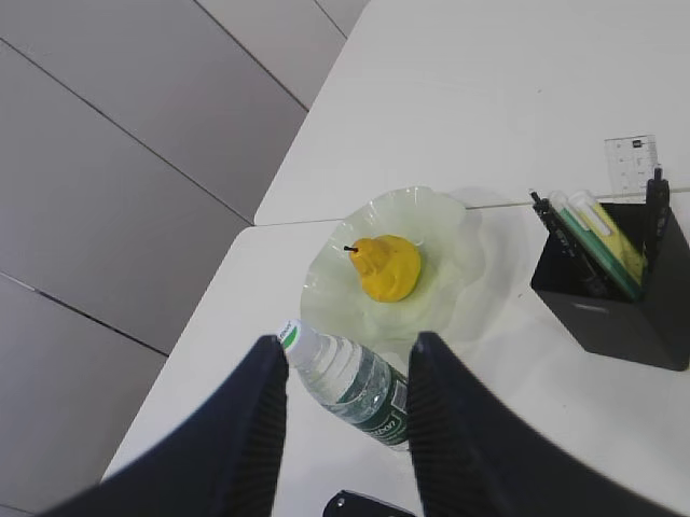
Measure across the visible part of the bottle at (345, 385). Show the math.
Physical size ≈ 5.5 cm
Edges: (330, 410), (368, 350)
Apparent size = √((368 − 330)² + (410 − 350)²) = 71 px
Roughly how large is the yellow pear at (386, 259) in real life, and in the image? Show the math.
Physical size ≈ 7.1 cm
Edges: (376, 237), (403, 297)
Apparent size = √((403 − 376)² + (297 − 237)²) = 66 px
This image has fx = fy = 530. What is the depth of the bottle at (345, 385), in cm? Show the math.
Distance = focal length × physical size ÷ apparent size = 530 × 5.5 ÷ 71 = 41.1 cm
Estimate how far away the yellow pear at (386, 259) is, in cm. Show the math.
Distance = focal length × physical size ÷ apparent size = 530 × 7.1 ÷ 66 = 57.0 cm
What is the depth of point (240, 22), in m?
1.468
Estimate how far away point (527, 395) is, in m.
0.439
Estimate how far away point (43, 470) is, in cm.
115.3
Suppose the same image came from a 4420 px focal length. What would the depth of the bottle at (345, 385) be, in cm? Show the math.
Distance = focal length × physical size ÷ apparent size = 4420 × 5.5 ÷ 71 = 342.4 cm
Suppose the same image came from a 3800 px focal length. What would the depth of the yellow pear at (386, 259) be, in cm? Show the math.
Distance = focal length × physical size ÷ apparent size = 3800 × 7.1 ÷ 66 = 408.8 cm
